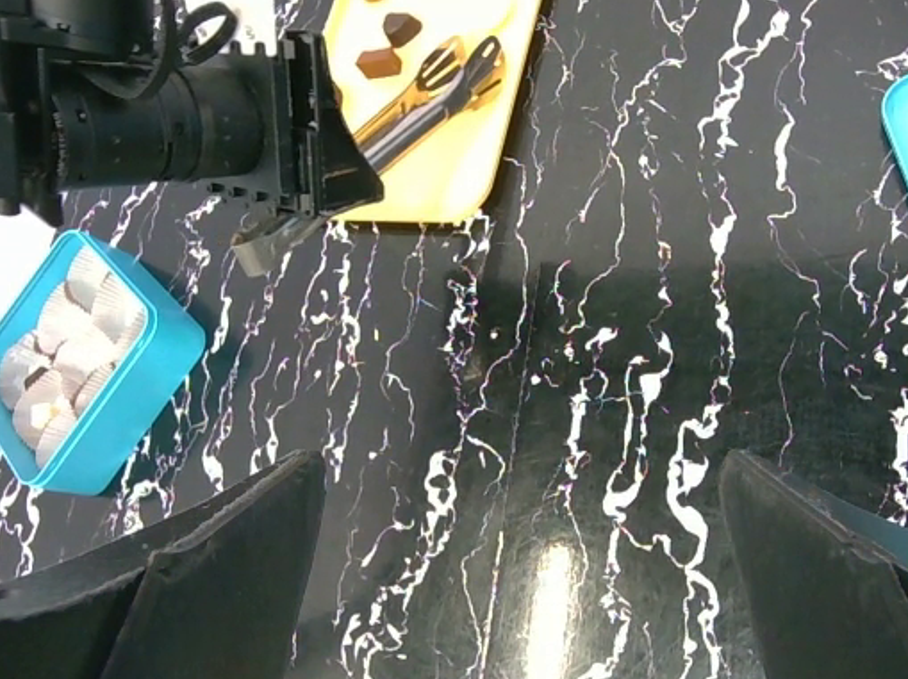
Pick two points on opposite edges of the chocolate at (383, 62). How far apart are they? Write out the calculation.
Physical span ≈ 3.8 cm
Edge pixels: (357, 67), (400, 60)
Span in the image = √((400 - 357)² + (67 - 60)²) = 44 px
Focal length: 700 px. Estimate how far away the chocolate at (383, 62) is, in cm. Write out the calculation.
Depth = focal length · physical span / span in the image = 700 · 3.8 / 44 = 60.5 cm
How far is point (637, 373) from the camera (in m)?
0.45
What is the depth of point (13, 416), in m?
0.65
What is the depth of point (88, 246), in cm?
66.0
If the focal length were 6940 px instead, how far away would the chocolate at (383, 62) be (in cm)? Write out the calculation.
Depth = focal length · physical span / span in the image = 6940 · 3.8 / 44 = 599.4 cm
